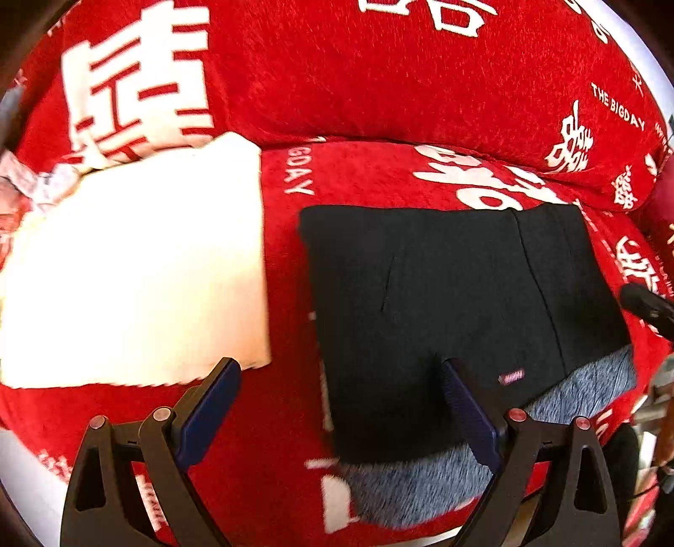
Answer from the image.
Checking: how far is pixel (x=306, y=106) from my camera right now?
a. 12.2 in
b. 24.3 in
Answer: a
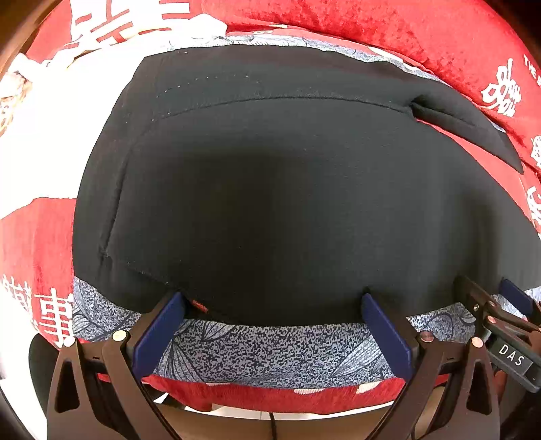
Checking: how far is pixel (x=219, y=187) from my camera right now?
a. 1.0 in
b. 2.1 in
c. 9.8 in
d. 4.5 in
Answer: d
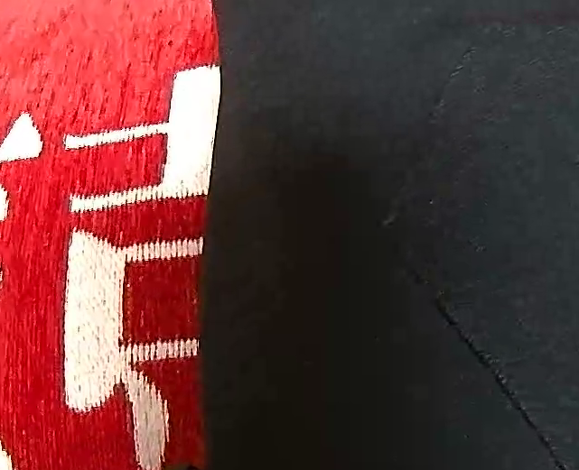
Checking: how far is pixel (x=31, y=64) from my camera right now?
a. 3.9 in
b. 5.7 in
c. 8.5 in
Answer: c
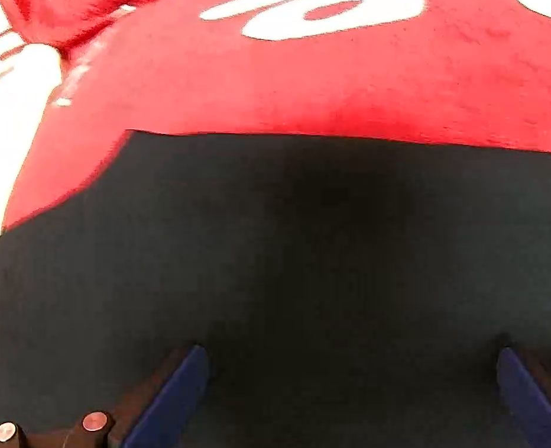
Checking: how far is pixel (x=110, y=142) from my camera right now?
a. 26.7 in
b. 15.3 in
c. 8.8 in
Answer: c
